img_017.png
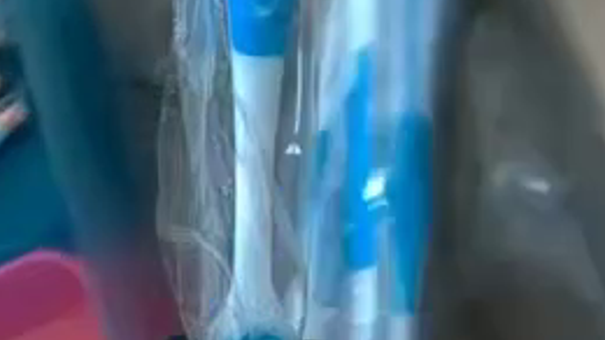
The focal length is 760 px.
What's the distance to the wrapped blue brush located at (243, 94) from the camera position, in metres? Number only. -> 0.100
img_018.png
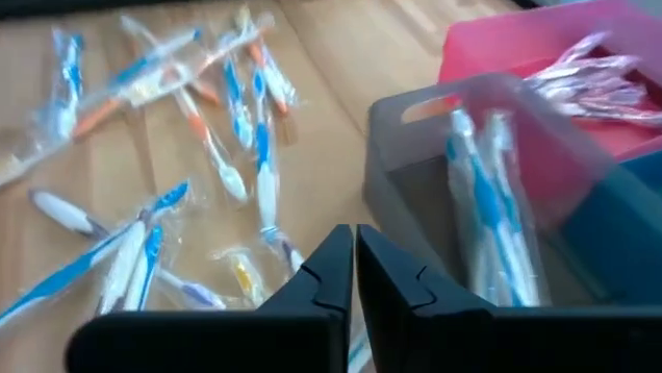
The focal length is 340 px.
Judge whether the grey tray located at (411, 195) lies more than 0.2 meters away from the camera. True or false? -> True
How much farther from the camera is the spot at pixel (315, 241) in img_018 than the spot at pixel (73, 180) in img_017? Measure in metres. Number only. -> 0.039
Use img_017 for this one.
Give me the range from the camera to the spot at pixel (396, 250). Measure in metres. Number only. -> 0.210
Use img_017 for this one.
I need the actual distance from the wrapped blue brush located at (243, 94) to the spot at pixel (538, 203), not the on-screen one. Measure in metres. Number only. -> 0.173
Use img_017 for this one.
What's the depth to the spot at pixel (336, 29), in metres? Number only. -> 0.224
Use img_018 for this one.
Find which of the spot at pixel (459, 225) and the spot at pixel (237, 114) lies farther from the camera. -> spot at pixel (237, 114)
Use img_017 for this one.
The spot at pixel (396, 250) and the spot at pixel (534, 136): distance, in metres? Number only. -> 0.074
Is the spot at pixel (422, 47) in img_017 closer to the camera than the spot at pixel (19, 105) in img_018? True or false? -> True
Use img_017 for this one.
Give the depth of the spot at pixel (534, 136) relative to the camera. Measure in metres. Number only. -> 0.256
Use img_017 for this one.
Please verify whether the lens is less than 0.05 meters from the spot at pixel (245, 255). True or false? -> False
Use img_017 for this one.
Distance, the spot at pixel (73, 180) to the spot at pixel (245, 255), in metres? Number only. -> 0.132
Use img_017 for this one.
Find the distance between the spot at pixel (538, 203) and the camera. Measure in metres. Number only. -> 0.252
